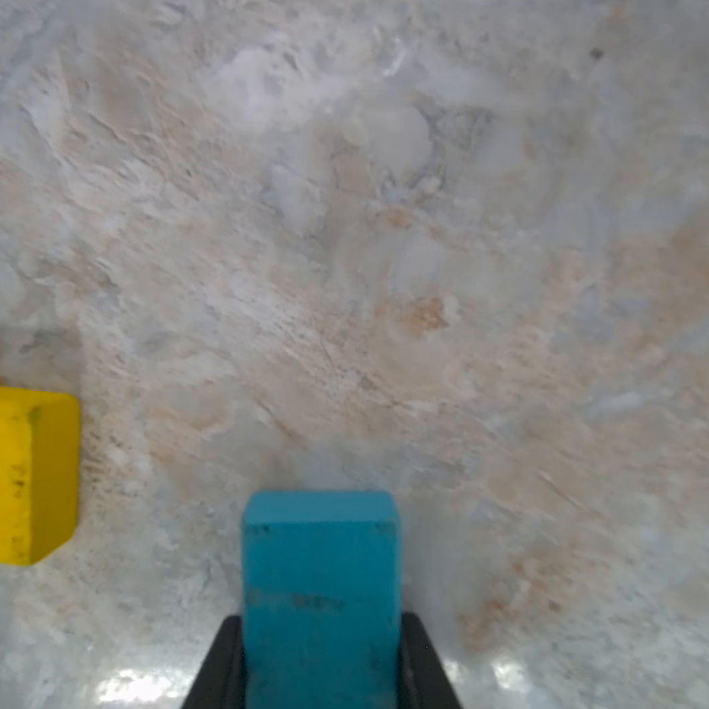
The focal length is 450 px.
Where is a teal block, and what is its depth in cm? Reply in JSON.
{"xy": [320, 541], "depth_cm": 8.0}
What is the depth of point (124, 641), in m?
0.102
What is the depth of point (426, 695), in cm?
7.1
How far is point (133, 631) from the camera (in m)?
0.101
